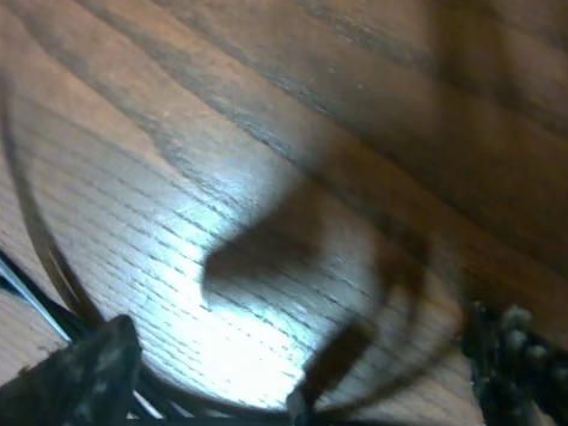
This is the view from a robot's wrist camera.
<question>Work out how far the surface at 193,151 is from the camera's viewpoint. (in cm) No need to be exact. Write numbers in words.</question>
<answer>eleven centimetres</answer>
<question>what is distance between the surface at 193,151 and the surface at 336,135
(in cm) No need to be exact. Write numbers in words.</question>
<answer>four centimetres</answer>
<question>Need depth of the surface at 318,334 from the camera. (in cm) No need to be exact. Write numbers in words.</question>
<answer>eleven centimetres</answer>
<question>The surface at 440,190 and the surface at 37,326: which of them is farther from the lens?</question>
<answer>the surface at 37,326</answer>
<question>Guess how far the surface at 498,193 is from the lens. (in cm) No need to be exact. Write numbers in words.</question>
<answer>nine centimetres</answer>
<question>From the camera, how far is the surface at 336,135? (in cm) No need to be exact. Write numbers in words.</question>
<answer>nine centimetres</answer>
